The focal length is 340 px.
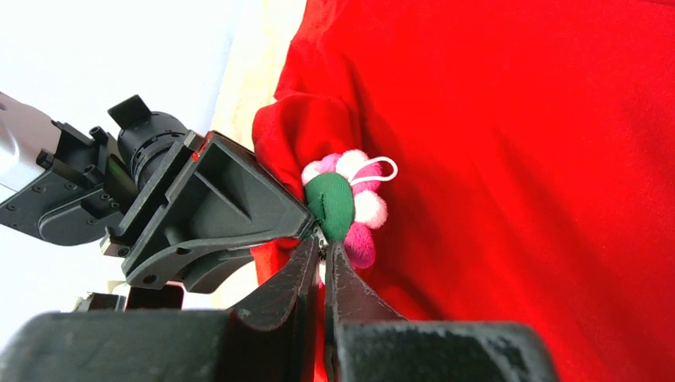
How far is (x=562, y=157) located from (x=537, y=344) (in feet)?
0.418

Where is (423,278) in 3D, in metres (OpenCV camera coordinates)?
(0.047, 0.049, 0.196)

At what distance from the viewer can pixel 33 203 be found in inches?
9.22

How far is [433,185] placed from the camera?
19.2 cm

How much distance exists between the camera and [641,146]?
0.114 meters

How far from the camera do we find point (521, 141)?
150mm

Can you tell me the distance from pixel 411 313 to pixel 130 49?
2.075ft

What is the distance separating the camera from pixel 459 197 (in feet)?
0.580

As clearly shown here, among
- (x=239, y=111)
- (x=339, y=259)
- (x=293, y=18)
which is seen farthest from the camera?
(x=239, y=111)

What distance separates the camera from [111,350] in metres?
0.032

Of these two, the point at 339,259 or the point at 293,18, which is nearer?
the point at 339,259

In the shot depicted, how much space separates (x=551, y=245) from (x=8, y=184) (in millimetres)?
316

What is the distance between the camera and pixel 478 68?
0.169 metres

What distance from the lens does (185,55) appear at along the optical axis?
613mm

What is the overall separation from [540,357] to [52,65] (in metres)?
0.758

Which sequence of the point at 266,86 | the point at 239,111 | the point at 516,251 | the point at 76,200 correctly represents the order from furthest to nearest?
the point at 239,111 → the point at 266,86 → the point at 76,200 → the point at 516,251

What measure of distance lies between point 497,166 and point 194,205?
16.4 cm

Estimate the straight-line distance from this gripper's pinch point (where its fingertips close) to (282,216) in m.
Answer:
0.036

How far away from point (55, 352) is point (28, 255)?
29.33 inches

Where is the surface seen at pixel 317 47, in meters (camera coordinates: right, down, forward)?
(-0.020, -0.120, 0.284)

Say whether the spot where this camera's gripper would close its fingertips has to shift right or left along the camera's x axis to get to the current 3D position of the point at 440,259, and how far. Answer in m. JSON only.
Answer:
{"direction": "right", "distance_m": 0.061}

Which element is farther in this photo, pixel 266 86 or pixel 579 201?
pixel 266 86

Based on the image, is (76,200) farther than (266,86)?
No

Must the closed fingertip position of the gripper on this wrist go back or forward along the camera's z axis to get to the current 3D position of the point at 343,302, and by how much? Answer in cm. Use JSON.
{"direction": "back", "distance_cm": 6.6}

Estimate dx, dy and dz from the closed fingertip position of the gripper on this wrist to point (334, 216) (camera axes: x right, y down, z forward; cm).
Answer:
(0.4, -1.3, 1.5)

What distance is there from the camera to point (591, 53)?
128 millimetres

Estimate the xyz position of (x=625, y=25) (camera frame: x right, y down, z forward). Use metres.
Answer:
(0.100, -0.059, 0.120)
